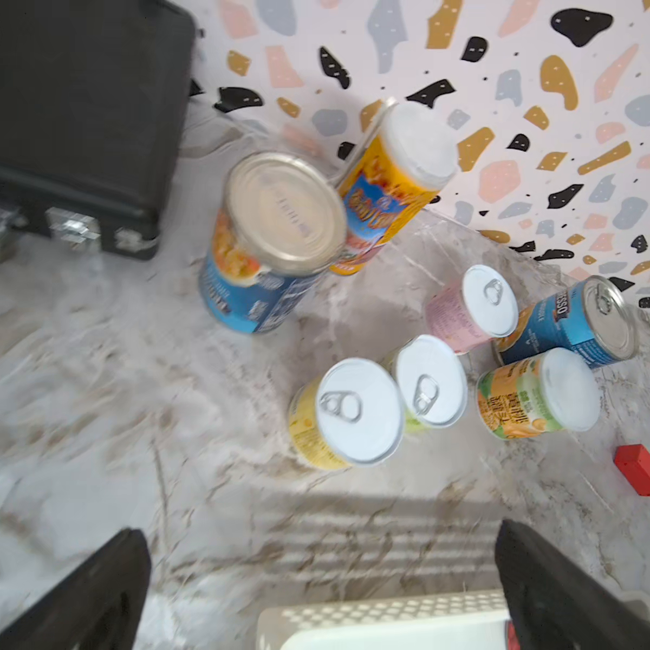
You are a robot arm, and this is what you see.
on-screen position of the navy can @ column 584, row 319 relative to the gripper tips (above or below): Above.
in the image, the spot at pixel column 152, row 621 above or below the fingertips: Below.
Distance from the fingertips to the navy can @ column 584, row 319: 0.365 metres.
